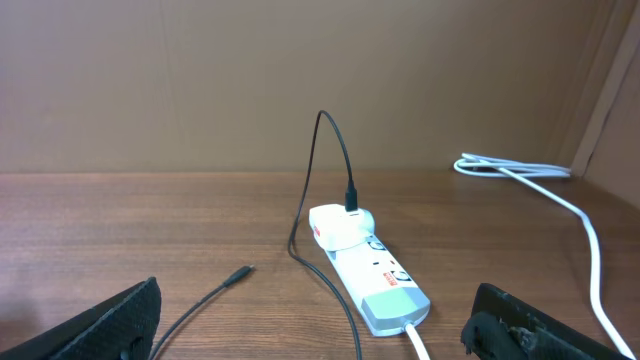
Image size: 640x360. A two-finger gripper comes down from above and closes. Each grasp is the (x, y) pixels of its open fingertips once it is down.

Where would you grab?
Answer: [[575, 249], [604, 257]]

